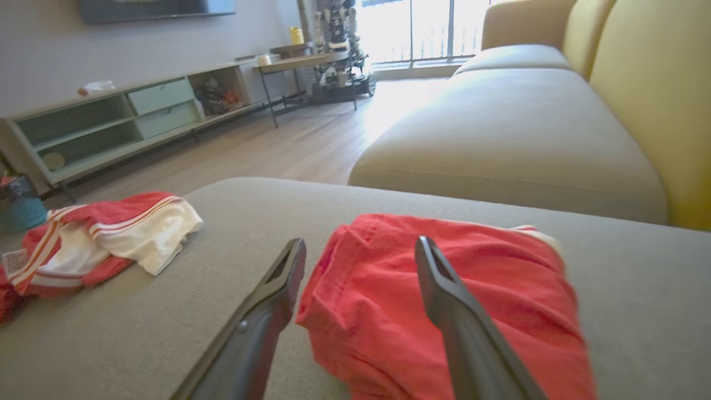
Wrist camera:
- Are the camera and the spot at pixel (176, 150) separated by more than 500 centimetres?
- no
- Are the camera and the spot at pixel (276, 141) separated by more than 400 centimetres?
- no
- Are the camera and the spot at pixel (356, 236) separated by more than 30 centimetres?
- no
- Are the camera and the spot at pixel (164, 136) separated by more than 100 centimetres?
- yes
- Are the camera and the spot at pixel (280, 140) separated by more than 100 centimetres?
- yes
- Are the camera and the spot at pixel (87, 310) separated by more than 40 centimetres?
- no
